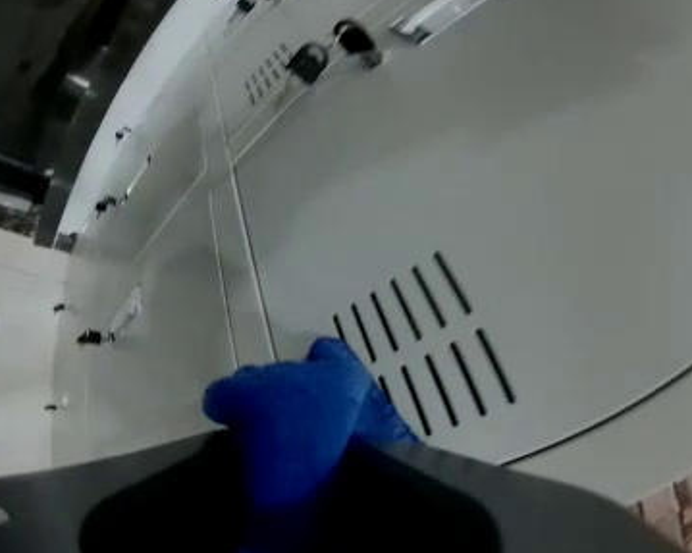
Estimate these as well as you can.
1. Tell me: the cloth seen at x=295, y=440 or point x=338, y=68, which is nearer the camera?
cloth seen at x=295, y=440
2. Tell me: point x=189, y=91 or point x=328, y=374, which is nearer the camera?
point x=328, y=374
3. Tell me: point x=334, y=70 or point x=513, y=60, which is nearer the camera?
point x=513, y=60
4. Where along the depth axis is point x=380, y=266, counting from the camera? Measure in millimeters. Number only.
135
5. How far is point x=513, y=60 from the cloth seen at x=295, y=440? Measure in millimeters. Number only.
190
